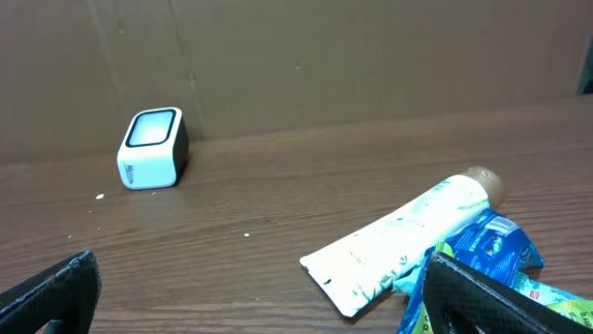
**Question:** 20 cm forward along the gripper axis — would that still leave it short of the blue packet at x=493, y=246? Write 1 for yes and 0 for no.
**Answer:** 0

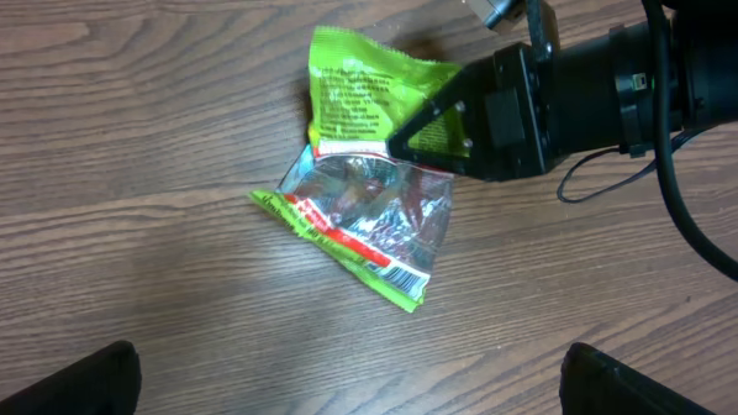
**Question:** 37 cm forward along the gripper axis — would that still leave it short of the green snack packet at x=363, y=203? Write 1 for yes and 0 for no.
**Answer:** 0

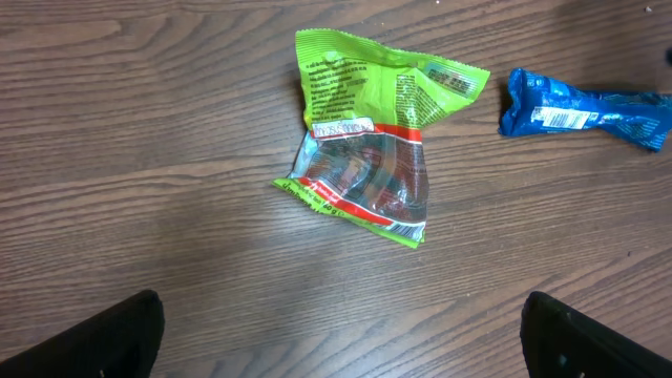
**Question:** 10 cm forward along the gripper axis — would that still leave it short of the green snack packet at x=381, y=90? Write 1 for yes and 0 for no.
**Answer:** 1

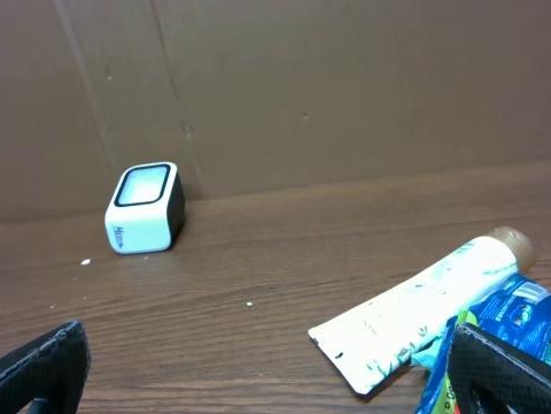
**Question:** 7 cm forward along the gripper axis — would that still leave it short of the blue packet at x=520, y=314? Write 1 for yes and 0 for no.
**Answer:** 1

